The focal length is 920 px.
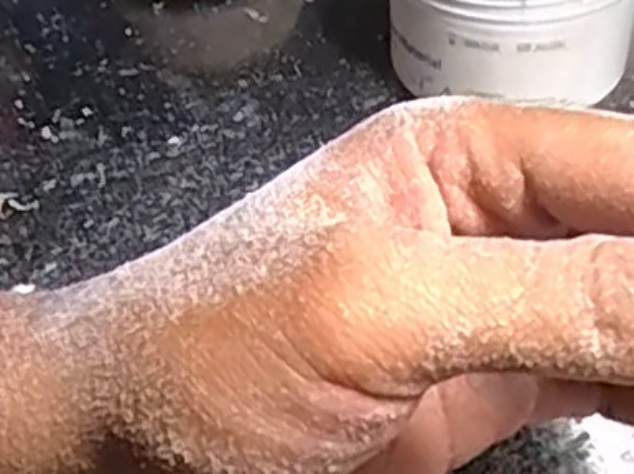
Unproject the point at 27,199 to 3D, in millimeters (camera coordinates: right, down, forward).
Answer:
(-104, -13, 326)

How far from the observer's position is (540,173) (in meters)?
0.151

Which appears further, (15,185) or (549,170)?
(15,185)

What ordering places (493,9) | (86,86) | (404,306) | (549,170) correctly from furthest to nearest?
(86,86) → (493,9) → (549,170) → (404,306)

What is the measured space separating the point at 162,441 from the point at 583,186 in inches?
3.04

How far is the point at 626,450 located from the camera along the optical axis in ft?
0.798

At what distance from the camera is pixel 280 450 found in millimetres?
137

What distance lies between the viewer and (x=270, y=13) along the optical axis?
405mm

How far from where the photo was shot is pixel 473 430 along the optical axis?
0.632 feet

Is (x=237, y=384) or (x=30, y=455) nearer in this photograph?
(x=237, y=384)

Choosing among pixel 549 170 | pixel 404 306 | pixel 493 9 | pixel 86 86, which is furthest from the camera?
pixel 86 86

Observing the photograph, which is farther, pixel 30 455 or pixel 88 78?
pixel 88 78

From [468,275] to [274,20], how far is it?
294 mm

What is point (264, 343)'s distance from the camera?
13.3cm

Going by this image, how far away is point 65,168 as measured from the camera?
13.26 inches

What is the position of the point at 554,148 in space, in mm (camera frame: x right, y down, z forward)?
(39, -14, 150)

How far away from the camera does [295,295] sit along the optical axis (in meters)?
0.132

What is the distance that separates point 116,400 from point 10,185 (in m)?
0.203

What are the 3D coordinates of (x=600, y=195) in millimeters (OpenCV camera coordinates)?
(45, -7, 146)

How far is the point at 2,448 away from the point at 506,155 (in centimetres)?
10.0

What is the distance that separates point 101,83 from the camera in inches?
14.55

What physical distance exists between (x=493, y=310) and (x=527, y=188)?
3.3 centimetres
